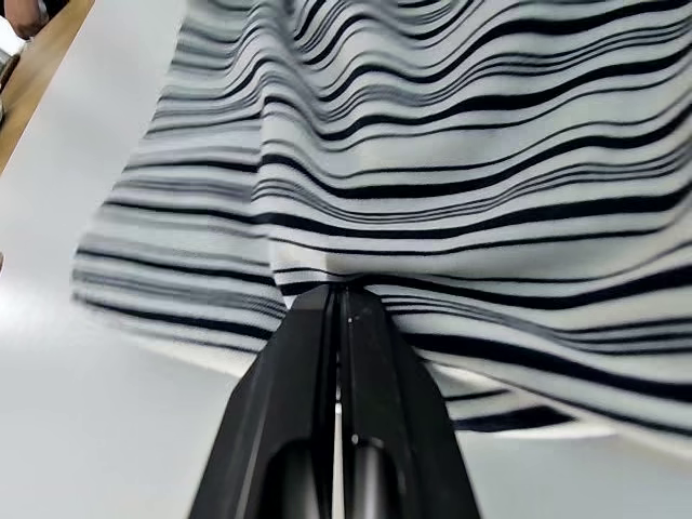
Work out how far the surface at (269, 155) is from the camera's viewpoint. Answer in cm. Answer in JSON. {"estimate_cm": 12.0}
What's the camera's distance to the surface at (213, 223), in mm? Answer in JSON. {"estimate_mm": 121}
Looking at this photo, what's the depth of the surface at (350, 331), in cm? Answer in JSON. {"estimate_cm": 7.1}
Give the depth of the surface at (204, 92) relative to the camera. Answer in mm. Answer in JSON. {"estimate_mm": 164}
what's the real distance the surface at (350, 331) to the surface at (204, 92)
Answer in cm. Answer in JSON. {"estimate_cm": 15.8}
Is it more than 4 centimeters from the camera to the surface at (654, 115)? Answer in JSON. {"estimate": true}
